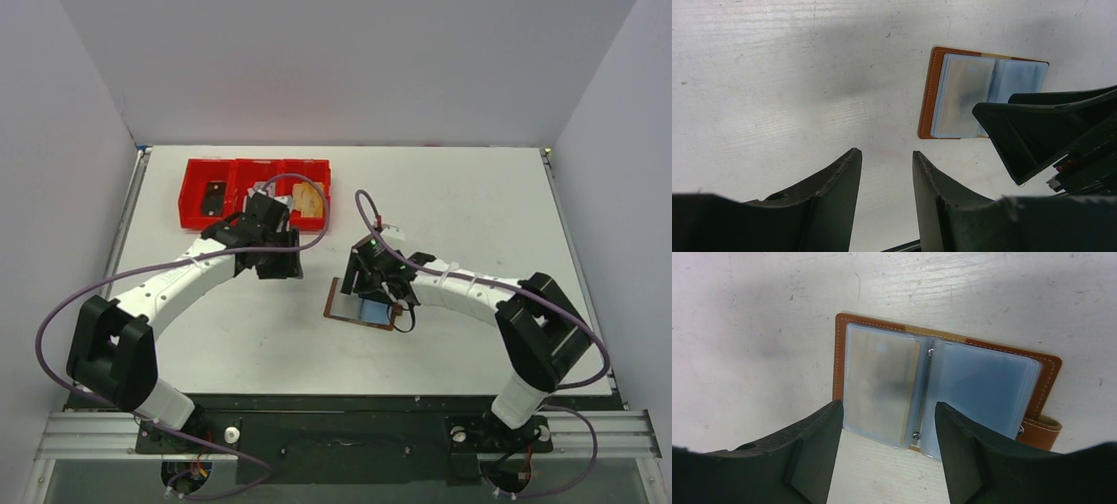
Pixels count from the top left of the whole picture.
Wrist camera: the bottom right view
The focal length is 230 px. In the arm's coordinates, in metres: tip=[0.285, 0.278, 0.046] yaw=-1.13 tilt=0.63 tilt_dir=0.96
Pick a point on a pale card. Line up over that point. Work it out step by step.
Pale card: at (881, 386)
Spot straight below the gripper: (900, 390)
Gap right in the image ≈ -0.016 m
Gap up in the image ≈ 0.002 m
Image right, in the arm's axes = (cos(yaw), sin(yaw)) = (cos(-1.13), sin(-1.13)) = (0.427, -0.904)
Image up, in the arm's axes = (-sin(yaw), cos(yaw)) = (0.904, 0.427)
Move = gap right × image right + gap up × image up = -0.016 × (0.427, -0.904) + 0.002 × (0.904, 0.427) = (-0.005, 0.015) m
New position = tip + move = (0.285, 0.278) + (-0.005, 0.015) = (0.280, 0.293) m
Distance to move = √((-0.005)² + 0.015²) = 0.016 m
Lined up already (within 0.02 m)? 0.016 < 0.02, so yes
